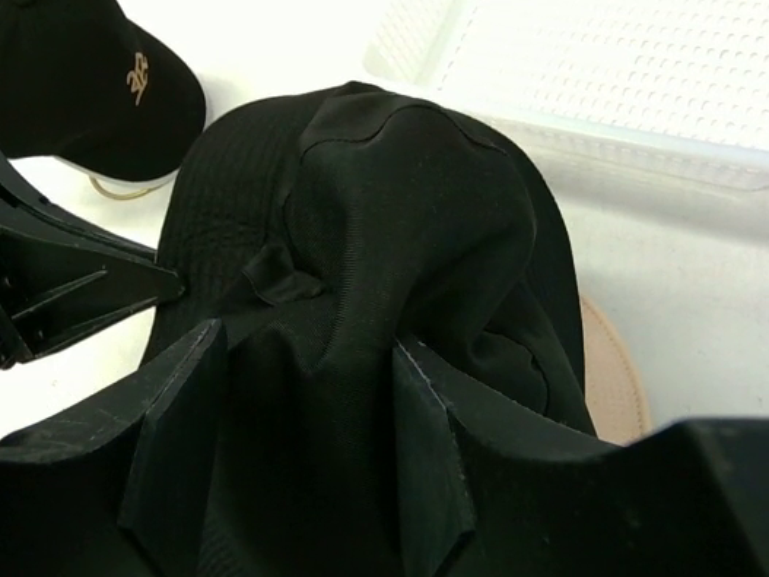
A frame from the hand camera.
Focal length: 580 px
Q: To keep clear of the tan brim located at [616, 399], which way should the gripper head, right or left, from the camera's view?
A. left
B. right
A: A. left
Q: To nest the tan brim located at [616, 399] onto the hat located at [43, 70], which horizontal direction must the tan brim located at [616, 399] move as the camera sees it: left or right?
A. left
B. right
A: A. left
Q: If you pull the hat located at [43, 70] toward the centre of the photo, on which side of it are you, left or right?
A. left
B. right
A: B. right
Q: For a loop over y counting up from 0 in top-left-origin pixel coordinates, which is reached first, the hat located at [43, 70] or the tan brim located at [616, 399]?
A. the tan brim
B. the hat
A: B. the hat
